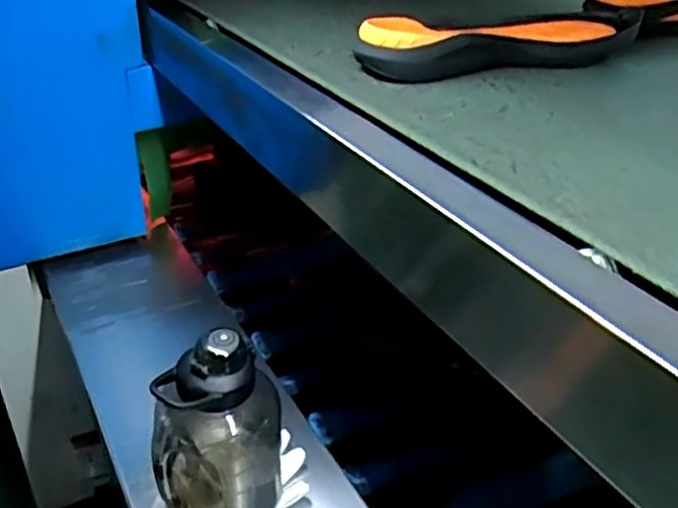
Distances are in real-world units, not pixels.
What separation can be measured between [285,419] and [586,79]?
1.580 ft

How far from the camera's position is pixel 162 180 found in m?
1.160

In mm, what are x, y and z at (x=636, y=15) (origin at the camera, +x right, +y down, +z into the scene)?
(298, -244, 754)

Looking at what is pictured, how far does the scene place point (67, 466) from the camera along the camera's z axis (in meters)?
1.305

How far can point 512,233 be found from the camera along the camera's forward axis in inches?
17.48

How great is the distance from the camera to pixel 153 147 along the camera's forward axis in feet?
3.622

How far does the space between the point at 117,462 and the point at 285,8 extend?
601 mm

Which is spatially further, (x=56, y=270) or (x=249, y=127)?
(x=56, y=270)

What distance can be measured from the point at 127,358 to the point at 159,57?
42.7 cm

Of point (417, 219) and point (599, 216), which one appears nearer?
point (599, 216)

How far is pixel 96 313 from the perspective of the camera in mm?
1030

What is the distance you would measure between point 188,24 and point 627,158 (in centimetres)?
58.9

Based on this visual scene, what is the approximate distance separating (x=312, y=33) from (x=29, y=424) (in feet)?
3.033

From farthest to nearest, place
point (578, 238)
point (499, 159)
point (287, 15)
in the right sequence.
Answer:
point (287, 15)
point (499, 159)
point (578, 238)

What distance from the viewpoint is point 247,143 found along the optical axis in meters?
0.734

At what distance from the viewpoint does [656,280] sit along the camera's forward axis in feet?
1.392

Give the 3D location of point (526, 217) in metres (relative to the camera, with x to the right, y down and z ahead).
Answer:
(0.119, -0.024, 0.473)

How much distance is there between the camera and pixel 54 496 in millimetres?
1354

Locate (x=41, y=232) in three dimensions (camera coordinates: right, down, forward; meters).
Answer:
(-0.712, -0.052, 1.589)

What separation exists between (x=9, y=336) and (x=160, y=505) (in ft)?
1.901

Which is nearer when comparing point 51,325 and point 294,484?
point 294,484

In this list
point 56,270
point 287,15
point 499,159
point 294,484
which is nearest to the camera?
point 499,159

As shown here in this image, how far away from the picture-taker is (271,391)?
2.286ft
